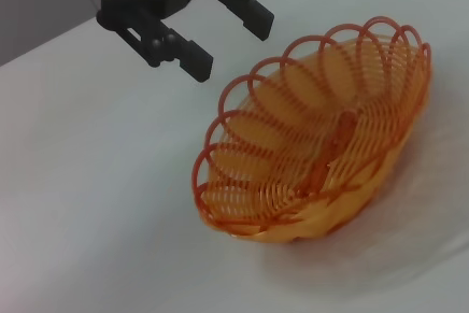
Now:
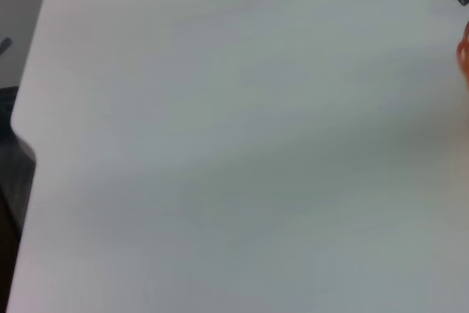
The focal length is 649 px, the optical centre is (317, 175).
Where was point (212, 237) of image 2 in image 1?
out of view
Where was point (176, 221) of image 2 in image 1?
out of view
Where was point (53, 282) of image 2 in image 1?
out of view
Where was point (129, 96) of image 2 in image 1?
[46, 241]
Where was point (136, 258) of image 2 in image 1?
out of view
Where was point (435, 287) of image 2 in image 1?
out of view
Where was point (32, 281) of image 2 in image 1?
out of view
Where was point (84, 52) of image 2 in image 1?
out of view
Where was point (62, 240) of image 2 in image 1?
out of view
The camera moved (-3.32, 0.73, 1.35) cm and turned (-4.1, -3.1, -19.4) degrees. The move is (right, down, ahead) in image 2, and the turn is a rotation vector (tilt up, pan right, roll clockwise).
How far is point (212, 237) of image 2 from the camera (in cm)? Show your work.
In image 1: out of view, so can't triangulate
Depth ≈ 34.5 cm
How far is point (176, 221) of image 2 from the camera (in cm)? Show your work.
In image 1: out of view, so can't triangulate
Depth ≈ 35.8 cm
